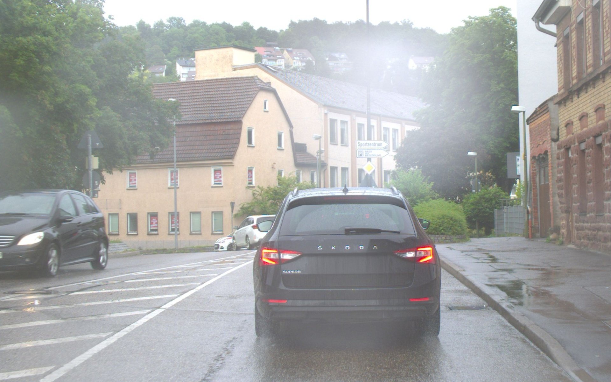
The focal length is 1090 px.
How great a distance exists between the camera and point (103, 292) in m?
15.8

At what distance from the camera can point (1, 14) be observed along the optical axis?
2700cm

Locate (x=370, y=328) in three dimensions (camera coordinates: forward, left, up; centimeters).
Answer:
(932, -58, -120)

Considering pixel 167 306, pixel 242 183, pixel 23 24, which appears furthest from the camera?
pixel 242 183

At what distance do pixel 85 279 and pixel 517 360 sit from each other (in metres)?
10.6

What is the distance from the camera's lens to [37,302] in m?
14.2

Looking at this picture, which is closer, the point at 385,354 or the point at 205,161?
the point at 385,354

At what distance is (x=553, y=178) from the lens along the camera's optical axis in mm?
30952

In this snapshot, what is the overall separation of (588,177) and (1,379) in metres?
18.2

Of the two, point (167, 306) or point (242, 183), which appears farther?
point (242, 183)

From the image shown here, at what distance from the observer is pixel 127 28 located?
50.9 m

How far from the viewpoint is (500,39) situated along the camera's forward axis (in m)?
76.8

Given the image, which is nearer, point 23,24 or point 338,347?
point 338,347

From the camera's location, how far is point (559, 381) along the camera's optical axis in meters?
8.47

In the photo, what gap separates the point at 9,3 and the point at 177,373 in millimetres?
19834

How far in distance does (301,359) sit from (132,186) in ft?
228

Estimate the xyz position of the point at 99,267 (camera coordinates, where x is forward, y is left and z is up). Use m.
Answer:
(20.69, 3.87, -1.52)

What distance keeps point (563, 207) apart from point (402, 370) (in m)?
20.5

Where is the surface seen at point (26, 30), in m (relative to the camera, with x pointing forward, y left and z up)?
(28.62, 7.27, 4.08)

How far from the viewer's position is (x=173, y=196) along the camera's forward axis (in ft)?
249

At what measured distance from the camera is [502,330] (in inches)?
447

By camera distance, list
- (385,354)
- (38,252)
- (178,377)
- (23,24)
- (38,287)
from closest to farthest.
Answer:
1. (178,377)
2. (385,354)
3. (38,287)
4. (38,252)
5. (23,24)

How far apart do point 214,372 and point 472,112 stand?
69221mm
